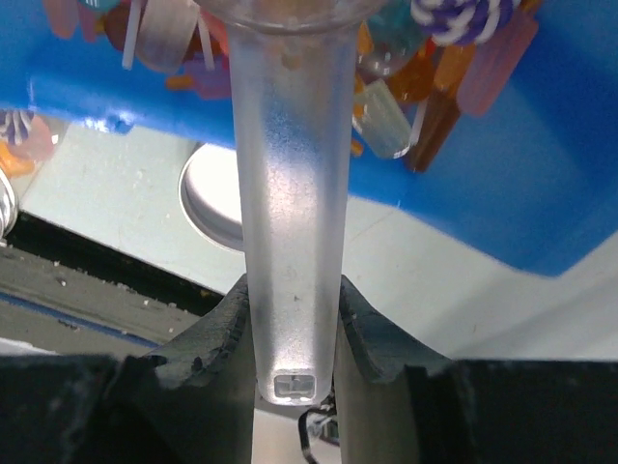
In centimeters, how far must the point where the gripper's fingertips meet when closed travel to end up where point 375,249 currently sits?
12.1

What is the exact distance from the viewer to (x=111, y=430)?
3.9 centimetres

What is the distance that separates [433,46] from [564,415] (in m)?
0.11

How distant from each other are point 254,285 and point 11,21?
93 millimetres

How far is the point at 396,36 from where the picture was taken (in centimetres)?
11.5

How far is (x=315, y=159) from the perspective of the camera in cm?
9.0

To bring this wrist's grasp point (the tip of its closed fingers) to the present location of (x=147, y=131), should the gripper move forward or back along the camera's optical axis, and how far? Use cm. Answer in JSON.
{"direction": "forward", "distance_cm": 4.6}

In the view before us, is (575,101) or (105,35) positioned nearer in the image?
(575,101)

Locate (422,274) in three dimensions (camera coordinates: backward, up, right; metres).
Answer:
(-0.279, -0.028, 0.075)

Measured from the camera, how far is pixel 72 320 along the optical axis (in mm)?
304

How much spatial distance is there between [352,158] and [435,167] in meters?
0.03

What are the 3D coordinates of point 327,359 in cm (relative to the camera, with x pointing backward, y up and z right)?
(-11.8, -3.6, 0.5)

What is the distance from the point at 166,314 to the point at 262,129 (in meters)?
0.25

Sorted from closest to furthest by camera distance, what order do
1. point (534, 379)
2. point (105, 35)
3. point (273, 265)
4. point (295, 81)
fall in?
point (534, 379) → point (295, 81) → point (273, 265) → point (105, 35)

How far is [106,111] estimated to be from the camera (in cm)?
12.7

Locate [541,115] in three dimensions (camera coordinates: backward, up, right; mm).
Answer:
(-104, 29, 57)

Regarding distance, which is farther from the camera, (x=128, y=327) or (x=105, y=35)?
(x=128, y=327)

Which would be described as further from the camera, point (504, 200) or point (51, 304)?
point (51, 304)

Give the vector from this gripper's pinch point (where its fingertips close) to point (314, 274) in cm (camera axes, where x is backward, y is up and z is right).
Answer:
(4.6, 0.8, 0.6)

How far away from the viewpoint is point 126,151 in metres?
0.20

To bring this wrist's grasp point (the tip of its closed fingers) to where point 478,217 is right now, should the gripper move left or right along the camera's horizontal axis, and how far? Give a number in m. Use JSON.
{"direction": "right", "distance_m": 0.053}

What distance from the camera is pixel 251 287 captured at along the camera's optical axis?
0.357 ft

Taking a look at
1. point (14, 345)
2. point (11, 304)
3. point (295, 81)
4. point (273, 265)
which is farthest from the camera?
point (14, 345)

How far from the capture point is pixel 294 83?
8.2 centimetres

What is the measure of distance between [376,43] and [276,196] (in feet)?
0.19

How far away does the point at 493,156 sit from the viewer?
0.379 feet

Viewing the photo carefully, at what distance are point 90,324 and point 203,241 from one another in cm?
13.4
